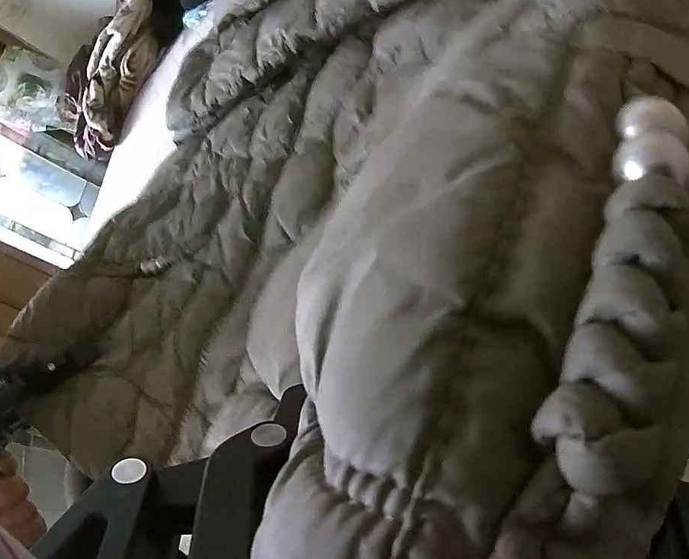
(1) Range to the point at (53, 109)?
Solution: approx. 109.6 cm
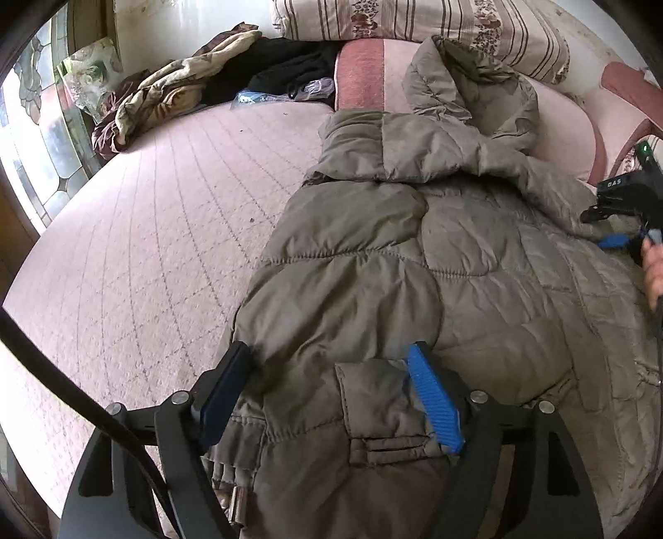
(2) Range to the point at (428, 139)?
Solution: approx. 21.4 cm
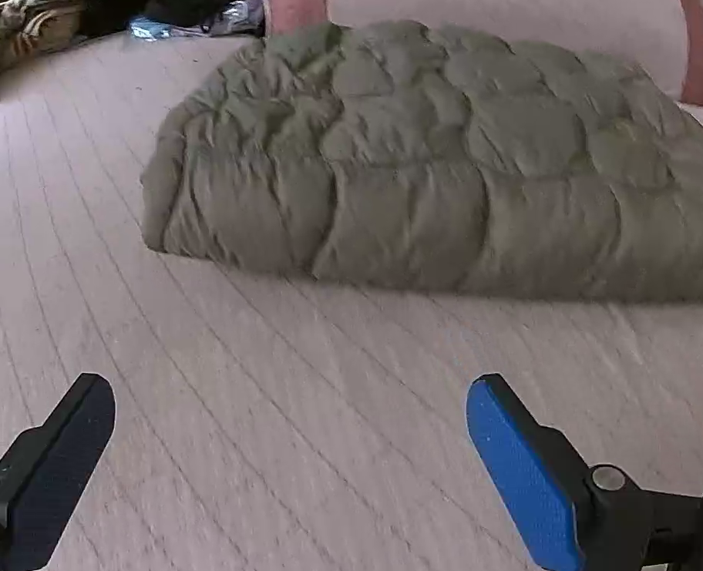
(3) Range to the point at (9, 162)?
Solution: approx. 42.6 cm
